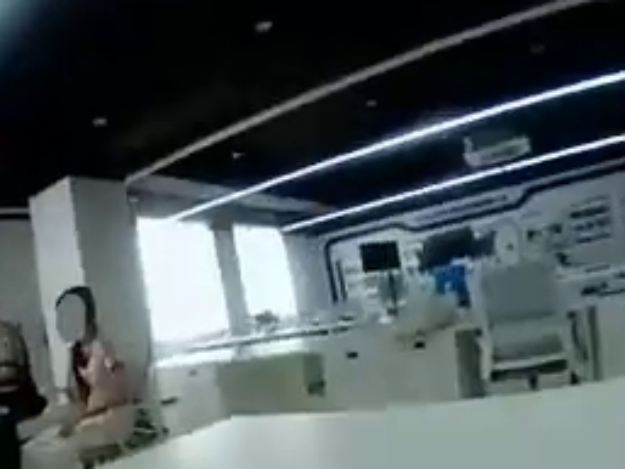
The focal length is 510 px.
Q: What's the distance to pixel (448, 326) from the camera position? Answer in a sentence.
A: Measured from the camera, pixel (448, 326) is 2.657 m away.
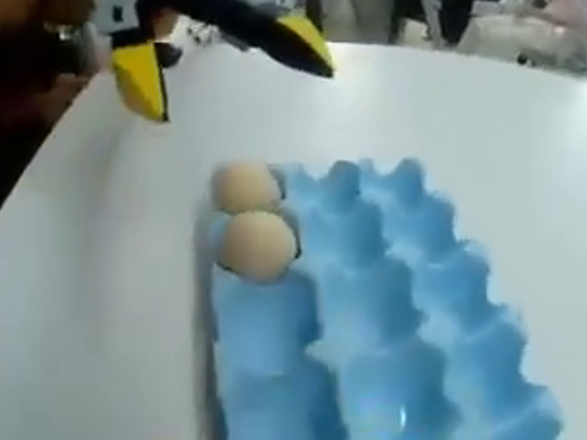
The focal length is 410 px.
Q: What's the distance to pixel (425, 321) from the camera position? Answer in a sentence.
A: Measured from the camera, pixel (425, 321) is 0.169 m away.
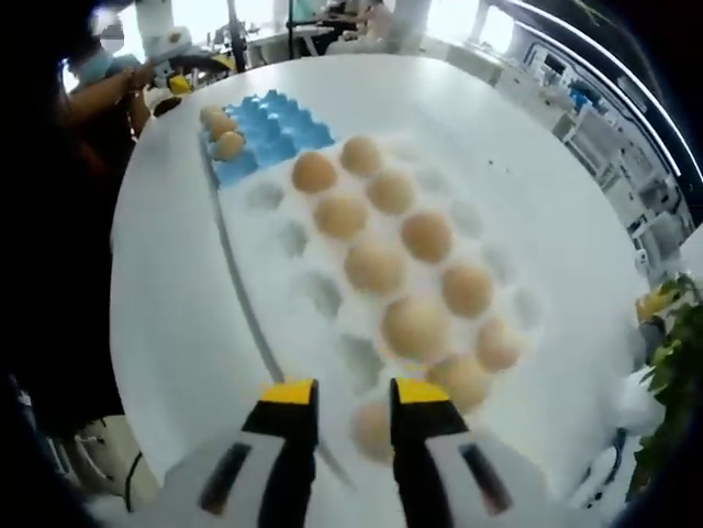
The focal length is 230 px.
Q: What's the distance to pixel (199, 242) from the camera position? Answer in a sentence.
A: Measured from the camera, pixel (199, 242) is 0.195 m away.
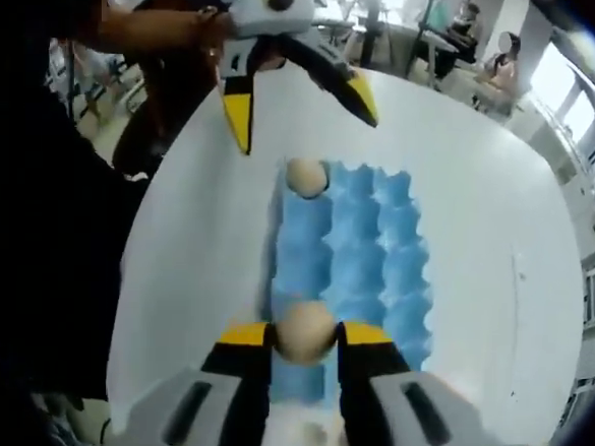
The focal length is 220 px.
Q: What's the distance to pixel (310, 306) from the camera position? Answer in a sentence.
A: Measured from the camera, pixel (310, 306) is 0.117 m away.
